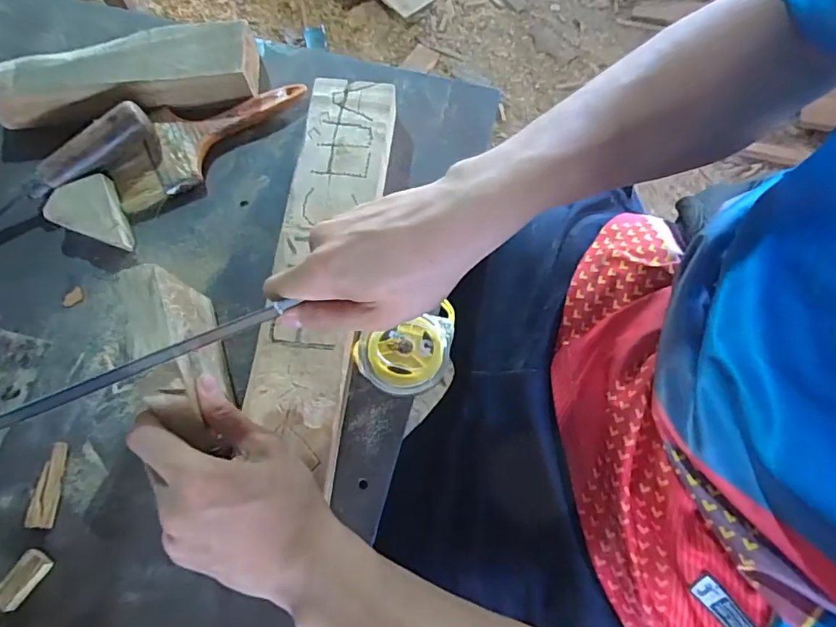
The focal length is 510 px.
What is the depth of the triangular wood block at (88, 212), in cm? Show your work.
Edges: (42, 207), (135, 241)
Actual size across the line of sight ≈ 8.5 cm
Size in the image = √((135 - 42)² + (241 - 207)²) = 99 px
Distance = focal length × actual size / size in the image = 510 × 8.5 / 99 = 43.8 cm
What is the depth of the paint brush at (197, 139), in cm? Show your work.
Edges: (113, 181), (306, 85)
Actual size across the line of sight ≈ 19.5 cm
Size in the image = √((306 - 113)² + (181 - 85)²) = 216 px
Distance = focal length × actual size / size in the image = 510 × 19.5 / 216 = 46.0 cm
